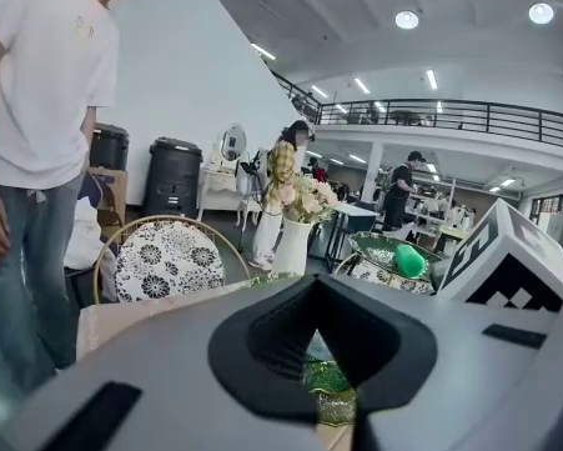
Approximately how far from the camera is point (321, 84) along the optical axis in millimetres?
5134

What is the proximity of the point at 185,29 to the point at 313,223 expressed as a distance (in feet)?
10.285

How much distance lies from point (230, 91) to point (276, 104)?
0.965 m

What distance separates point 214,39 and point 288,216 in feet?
10.353

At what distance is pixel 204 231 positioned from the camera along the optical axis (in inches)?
32.20

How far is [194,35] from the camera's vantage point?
5.611 ft

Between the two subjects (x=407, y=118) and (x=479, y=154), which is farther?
(x=407, y=118)

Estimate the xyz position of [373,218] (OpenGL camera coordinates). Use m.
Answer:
(1.160, 0.065, -2.213)

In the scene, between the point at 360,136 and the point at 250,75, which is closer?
the point at 250,75

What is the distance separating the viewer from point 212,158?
2.702 metres

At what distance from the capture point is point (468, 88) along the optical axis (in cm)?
238.2

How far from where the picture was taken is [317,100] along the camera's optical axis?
5.626 metres

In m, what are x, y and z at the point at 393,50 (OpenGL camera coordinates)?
(2.735, 4.319, -2.910)

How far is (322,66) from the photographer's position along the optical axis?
4.439m

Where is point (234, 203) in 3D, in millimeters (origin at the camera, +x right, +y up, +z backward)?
(-807, 365, -3188)

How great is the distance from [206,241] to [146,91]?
2.349 m

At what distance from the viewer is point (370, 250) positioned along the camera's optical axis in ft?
0.916

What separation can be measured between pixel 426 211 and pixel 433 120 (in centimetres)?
221.3

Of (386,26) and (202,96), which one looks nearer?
(202,96)

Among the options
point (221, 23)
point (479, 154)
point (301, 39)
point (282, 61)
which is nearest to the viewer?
point (221, 23)

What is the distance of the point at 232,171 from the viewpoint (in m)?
2.930

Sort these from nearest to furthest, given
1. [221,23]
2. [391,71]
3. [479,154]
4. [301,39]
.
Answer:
[221,23]
[479,154]
[391,71]
[301,39]

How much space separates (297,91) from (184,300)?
240.88 inches
